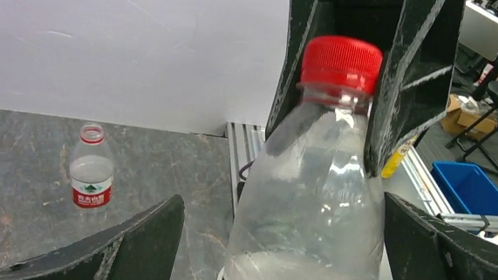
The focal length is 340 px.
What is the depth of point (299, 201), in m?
0.121
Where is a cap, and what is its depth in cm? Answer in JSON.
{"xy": [345, 61], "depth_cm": 12.3}
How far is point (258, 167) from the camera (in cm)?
13.7
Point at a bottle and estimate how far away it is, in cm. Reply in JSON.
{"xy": [305, 249], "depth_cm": 11.9}
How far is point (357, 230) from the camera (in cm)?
12.2
